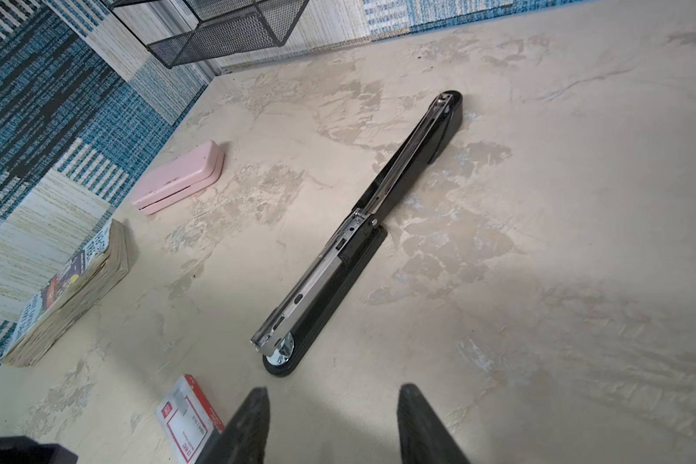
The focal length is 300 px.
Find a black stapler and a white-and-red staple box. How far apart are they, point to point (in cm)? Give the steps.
Black stapler: at (328, 288), depth ≈ 25.6 cm
White-and-red staple box: at (190, 422), depth ≈ 25.4 cm
Gap in the image plane ≈ 16.0 cm
Depth gap = 25.6 - 25.4 = 0.2 cm
Distance = √(gap in the image plane² + depth gap²) = √(16.0² + 0.2²) = 16.0 cm
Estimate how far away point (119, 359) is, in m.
0.354
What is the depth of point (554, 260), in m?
0.200
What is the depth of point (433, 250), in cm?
24.3
